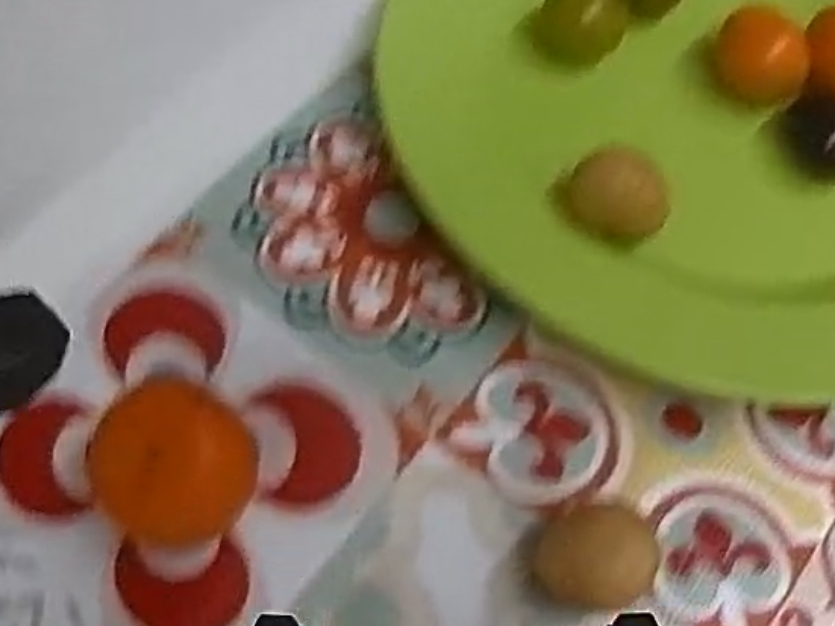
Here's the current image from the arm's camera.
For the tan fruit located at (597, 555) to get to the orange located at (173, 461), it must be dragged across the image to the left.
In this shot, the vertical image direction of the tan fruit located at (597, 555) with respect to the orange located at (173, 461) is down.
